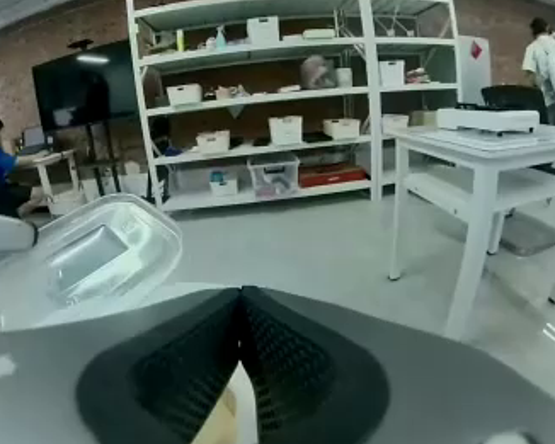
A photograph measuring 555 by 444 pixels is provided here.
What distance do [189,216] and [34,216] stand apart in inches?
81.63

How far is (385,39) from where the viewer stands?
1.764 m

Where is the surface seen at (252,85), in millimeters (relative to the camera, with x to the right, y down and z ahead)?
(-224, -1344, 2305)

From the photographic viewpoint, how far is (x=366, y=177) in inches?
93.42

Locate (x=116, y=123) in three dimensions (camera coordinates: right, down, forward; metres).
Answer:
(-1.707, -0.992, 2.260)

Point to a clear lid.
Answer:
[75,249]

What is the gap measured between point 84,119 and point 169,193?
1132 millimetres

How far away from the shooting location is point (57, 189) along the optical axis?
2.383m

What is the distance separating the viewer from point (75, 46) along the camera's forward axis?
5.153 feet

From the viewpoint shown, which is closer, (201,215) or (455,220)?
(455,220)

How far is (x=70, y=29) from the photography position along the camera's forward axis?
172.3cm

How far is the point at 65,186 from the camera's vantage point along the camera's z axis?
7.867 feet

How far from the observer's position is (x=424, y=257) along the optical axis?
1.491 m

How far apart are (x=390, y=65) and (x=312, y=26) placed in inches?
35.91

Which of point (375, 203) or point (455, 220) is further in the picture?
point (375, 203)

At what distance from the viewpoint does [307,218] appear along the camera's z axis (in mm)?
2129

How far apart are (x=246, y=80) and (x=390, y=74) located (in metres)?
1.370
